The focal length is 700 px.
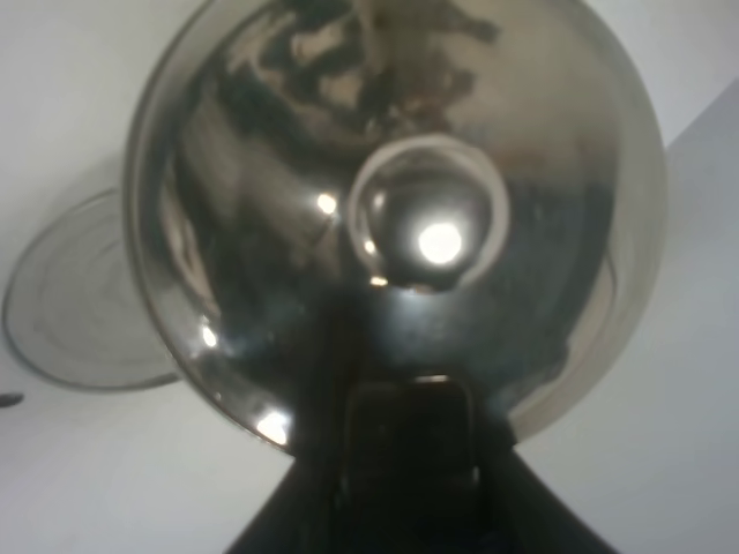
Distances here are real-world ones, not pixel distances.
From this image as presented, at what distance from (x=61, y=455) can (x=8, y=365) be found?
0.207 ft

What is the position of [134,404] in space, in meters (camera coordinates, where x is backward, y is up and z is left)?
(-0.287, -0.051, 0.097)

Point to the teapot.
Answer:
(393, 196)

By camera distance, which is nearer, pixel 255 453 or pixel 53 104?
pixel 53 104

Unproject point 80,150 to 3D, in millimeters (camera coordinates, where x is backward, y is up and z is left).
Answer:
(-198, 36, 82)

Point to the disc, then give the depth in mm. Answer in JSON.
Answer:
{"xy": [71, 312], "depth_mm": 233}

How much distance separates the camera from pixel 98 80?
0.186 metres

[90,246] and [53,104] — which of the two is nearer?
[53,104]

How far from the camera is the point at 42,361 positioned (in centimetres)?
24.7

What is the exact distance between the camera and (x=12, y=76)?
0.577 ft

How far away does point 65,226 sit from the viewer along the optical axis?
210 millimetres

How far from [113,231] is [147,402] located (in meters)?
0.099

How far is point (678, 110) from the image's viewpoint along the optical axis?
32.2cm

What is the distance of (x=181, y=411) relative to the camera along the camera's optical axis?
1.002 ft

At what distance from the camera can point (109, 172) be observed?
0.207 m

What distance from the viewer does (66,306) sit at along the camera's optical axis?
23.0cm

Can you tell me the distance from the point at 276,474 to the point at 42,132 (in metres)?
0.248

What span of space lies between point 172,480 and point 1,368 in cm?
12.3

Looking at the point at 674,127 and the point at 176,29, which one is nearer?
the point at 176,29
